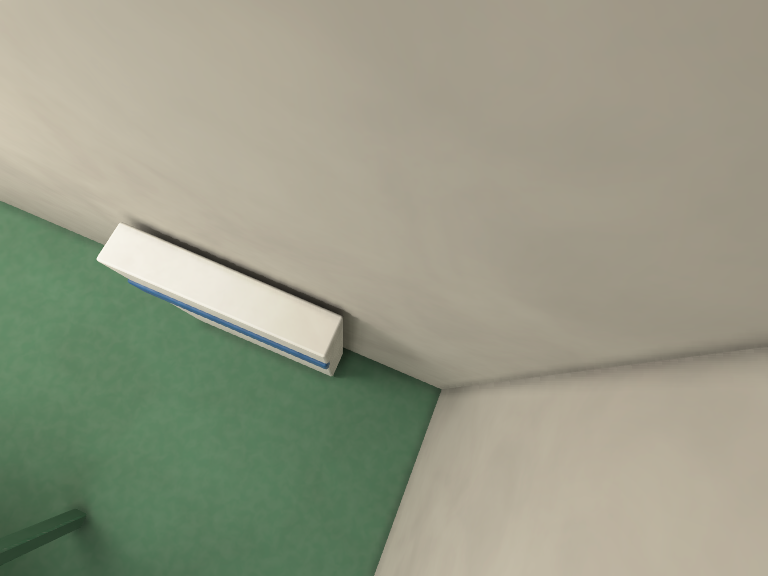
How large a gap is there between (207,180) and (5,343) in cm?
182.1

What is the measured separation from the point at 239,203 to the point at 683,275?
0.61 metres

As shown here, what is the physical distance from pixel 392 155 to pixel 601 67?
19.9cm

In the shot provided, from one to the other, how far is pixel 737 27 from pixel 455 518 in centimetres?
117.9

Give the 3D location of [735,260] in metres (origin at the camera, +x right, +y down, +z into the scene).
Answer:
(0.285, -0.022, 0.351)

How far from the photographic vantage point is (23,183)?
133.4 centimetres

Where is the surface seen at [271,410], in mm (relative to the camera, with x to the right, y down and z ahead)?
(-485, 528, 1869)

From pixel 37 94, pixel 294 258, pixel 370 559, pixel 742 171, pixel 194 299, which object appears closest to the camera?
pixel 742 171

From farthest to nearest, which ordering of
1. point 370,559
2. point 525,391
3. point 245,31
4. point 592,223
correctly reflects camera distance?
point 370,559, point 525,391, point 592,223, point 245,31

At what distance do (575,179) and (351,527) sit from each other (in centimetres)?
181.9

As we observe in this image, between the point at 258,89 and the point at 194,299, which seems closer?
the point at 258,89

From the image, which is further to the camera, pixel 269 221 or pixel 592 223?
pixel 269 221

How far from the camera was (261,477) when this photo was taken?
179.8 centimetres

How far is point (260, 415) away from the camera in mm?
1860

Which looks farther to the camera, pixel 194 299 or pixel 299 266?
pixel 194 299

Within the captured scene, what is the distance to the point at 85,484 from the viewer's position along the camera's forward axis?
68.22 inches

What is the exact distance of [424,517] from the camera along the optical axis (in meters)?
1.40

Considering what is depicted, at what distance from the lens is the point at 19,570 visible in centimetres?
164.0

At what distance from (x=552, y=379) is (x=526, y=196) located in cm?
64.3

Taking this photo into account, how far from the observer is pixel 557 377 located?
899mm

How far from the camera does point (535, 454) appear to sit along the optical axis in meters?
0.85

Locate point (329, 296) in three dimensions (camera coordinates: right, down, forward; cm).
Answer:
(-13.7, 2.1, 108.7)

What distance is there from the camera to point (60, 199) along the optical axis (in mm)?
1335
